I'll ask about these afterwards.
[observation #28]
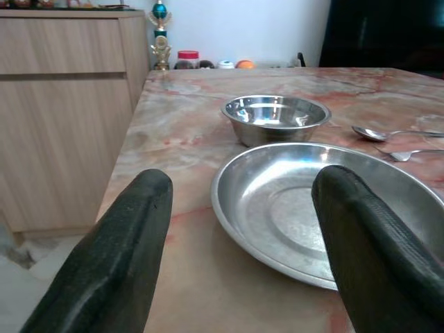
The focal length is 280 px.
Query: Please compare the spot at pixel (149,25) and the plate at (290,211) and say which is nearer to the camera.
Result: The plate at (290,211), I think.
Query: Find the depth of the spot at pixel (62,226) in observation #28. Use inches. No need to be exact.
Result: Around 44 inches.
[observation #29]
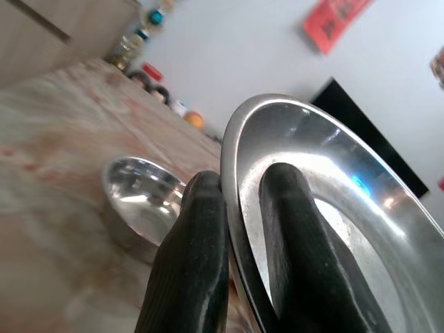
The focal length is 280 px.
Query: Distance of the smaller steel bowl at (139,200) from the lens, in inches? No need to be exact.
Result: The camera is 13 inches from the smaller steel bowl at (139,200).
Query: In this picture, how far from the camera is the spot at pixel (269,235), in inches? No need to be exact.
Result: The spot at pixel (269,235) sits about 3 inches away.
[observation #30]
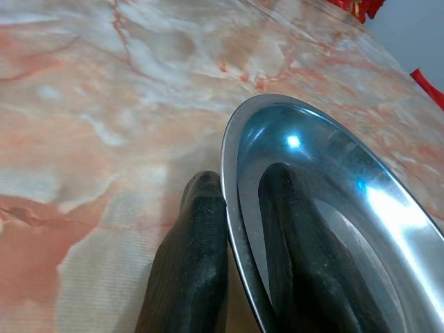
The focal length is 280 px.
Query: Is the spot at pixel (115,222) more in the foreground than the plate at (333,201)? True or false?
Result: true
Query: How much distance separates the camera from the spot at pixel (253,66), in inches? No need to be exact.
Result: About 12 inches from the camera.
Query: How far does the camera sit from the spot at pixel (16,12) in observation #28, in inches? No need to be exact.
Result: It's roughly 30 inches from the lens.
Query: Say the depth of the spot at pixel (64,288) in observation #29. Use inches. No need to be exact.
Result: Estimated at 8 inches.
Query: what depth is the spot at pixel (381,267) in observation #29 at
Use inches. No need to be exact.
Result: About 7 inches.
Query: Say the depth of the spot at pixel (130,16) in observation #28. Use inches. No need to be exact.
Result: The camera is 36 inches from the spot at pixel (130,16) in observation #28.
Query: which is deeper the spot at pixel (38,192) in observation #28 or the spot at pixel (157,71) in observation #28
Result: The spot at pixel (38,192) in observation #28 is more distant.
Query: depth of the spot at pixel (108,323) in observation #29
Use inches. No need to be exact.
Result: 8 inches.
